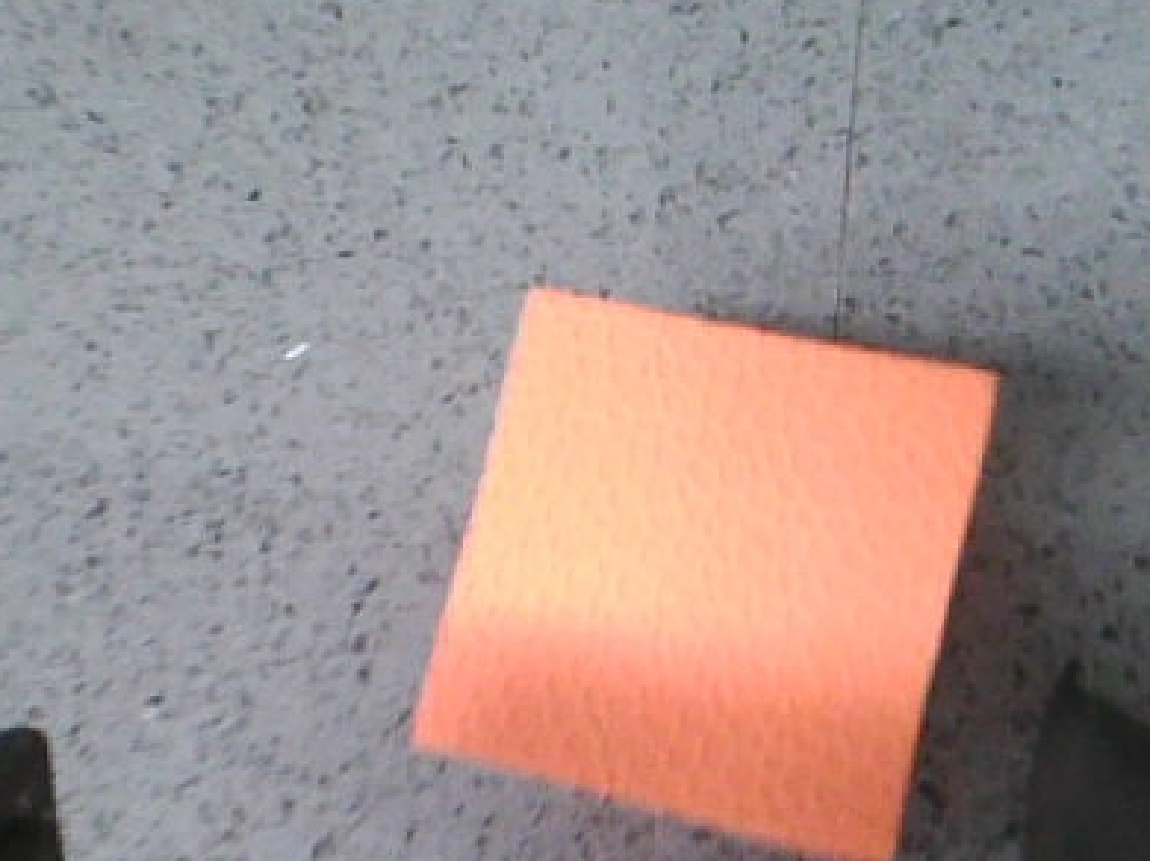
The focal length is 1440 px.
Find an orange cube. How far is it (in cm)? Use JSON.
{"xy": [694, 617], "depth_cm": 16.8}
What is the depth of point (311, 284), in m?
0.26
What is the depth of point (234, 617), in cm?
24.1
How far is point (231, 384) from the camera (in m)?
0.25
